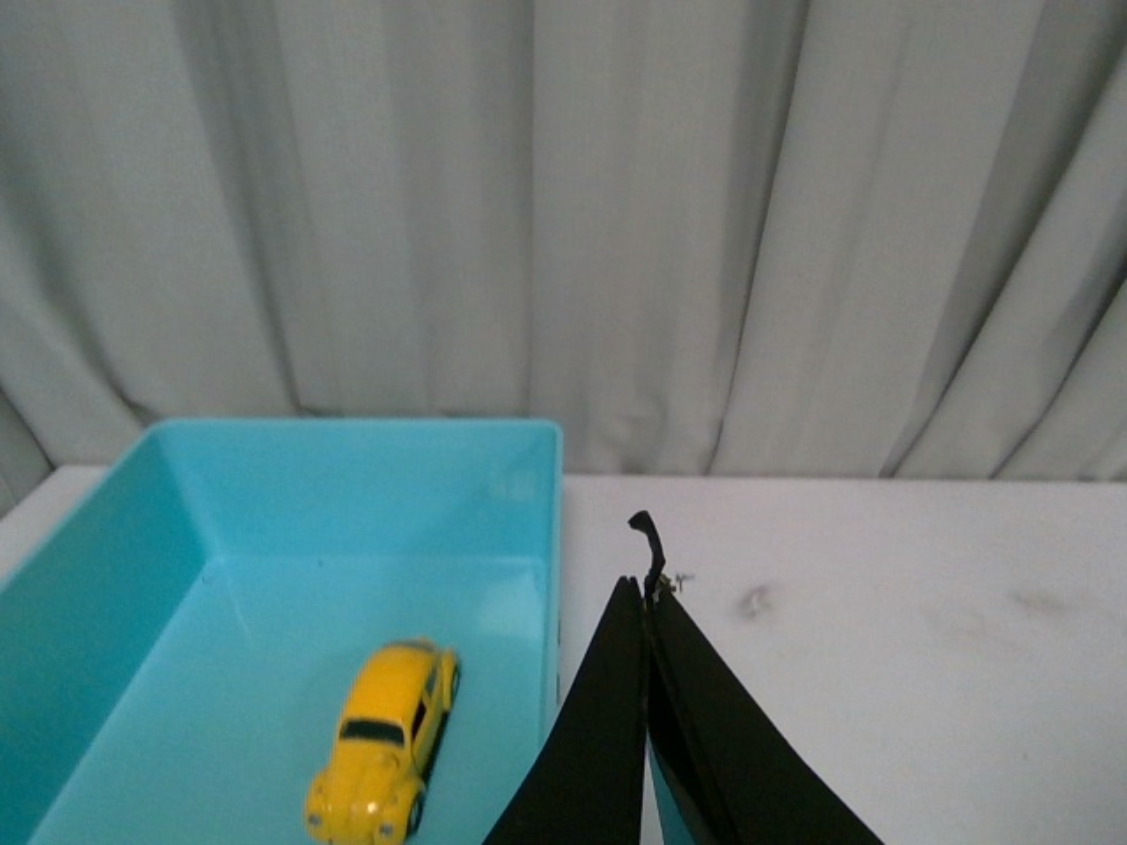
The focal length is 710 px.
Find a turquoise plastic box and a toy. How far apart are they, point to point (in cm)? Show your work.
Turquoise plastic box: at (189, 629), depth: about 41.0 cm
Toy: at (365, 800), depth: about 29.0 cm
Difference across the image: about 14.3 cm
Depth difference = 41.0 - 29.0 = 12.0 cm
Total distance = sqrt(difference across the image^2 + depth difference^2) = sqrt(14.3^2 + 12.0^2) = 18.7 cm
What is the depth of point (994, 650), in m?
0.407
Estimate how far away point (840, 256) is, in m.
0.407
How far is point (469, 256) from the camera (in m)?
0.419
